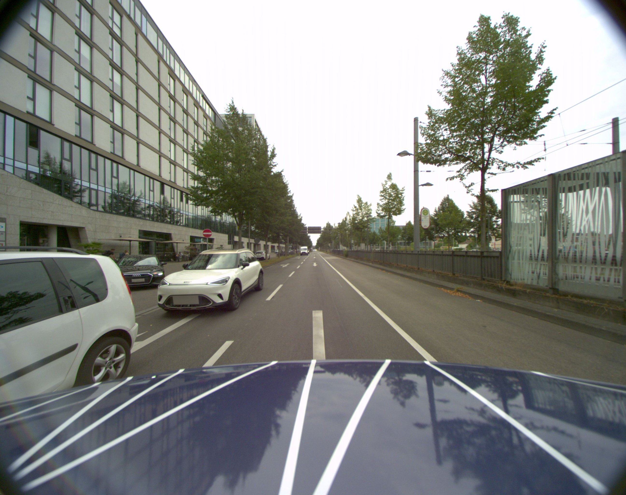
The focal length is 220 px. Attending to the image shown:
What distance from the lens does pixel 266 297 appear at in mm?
7800

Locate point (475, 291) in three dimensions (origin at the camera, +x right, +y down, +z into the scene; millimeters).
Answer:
(5134, 1327, 6992)

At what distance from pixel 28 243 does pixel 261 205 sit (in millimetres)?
16704

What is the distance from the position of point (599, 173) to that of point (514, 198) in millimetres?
1807

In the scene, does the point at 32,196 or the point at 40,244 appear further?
the point at 40,244

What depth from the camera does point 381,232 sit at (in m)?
56.8

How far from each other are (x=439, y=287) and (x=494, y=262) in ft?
7.26

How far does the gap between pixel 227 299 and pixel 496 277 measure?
24.5 feet

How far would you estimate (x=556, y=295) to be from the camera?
482 centimetres

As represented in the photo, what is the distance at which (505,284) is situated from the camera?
19.7ft

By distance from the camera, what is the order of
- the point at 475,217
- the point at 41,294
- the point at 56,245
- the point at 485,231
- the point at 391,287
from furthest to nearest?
the point at 475,217, the point at 56,245, the point at 391,287, the point at 485,231, the point at 41,294

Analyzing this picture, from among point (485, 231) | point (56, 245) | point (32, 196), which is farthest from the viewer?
point (56, 245)

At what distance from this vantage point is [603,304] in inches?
161

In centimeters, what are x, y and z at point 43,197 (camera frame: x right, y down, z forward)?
(-1889, -364, 1531)

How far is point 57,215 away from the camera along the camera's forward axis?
16.2 meters

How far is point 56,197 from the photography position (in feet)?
52.9

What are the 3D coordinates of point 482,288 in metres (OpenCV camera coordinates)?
(5.15, 1.19, 6.72)

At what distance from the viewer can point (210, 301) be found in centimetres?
509

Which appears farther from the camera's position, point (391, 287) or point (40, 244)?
point (40, 244)

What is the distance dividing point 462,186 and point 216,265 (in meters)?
9.18

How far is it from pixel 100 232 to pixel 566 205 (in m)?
28.3

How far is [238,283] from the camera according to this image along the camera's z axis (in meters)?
6.07

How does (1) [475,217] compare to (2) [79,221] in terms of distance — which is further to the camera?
(1) [475,217]
